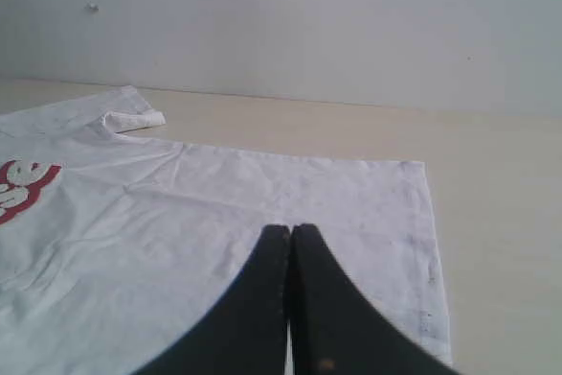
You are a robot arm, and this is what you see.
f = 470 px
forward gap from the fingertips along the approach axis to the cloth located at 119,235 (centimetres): 28
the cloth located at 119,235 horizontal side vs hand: left
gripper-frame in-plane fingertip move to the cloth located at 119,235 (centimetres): 15 left, 17 down
